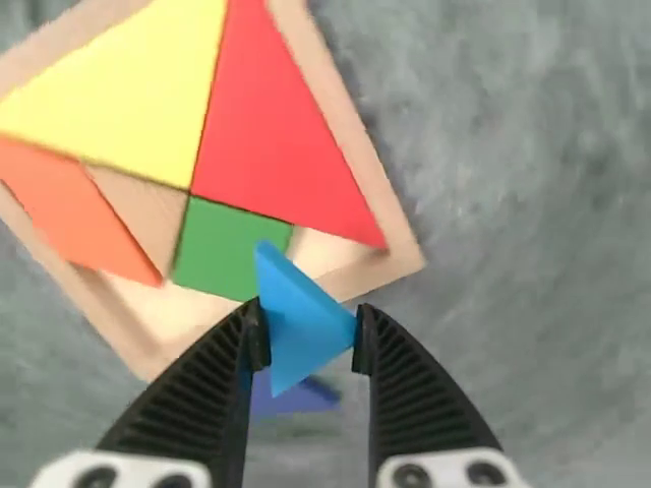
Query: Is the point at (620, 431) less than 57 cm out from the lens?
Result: yes
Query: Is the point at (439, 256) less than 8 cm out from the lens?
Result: no
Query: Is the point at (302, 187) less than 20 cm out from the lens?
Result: yes
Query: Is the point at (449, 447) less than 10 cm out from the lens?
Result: yes
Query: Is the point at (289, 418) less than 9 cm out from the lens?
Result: no
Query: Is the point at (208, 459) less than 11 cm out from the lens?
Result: yes
